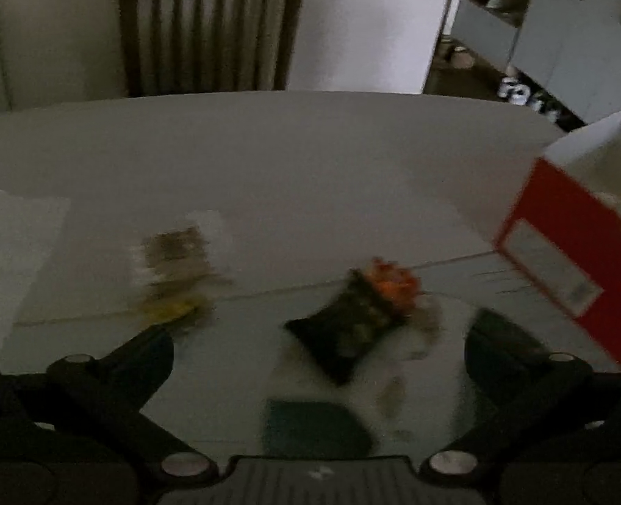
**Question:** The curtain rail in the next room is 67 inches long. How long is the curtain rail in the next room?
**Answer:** 67 inches

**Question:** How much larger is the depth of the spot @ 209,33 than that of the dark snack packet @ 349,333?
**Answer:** I'd say 75.4 centimeters.

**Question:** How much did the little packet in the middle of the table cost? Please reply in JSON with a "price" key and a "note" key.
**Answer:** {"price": null, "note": "The photo doesn't show what it cost."}

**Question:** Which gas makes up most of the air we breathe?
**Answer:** Nitrogen

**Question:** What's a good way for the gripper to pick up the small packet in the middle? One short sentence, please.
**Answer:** Close the jaws gently around its middle so the wrapper doesn't get crushed or torn.

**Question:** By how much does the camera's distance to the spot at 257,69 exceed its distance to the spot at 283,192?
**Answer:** I'd say 70.3 centimeters.

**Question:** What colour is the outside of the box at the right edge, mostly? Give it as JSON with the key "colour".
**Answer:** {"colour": "red"}

